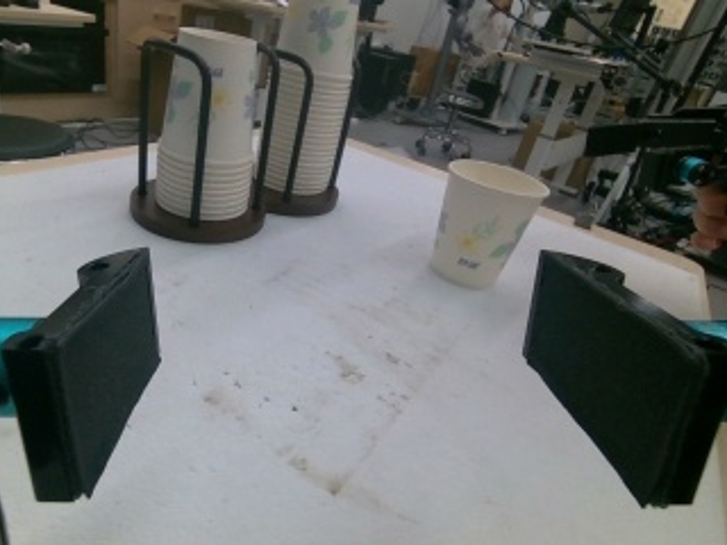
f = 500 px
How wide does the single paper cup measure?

A gripper closing on the single paper cup needs an opening of about 57 mm.

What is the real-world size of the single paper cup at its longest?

The estimate for the length of the single paper cup is 97 mm.

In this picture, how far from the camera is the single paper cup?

Relative to the camera, the single paper cup sits at a depth of 345 mm.

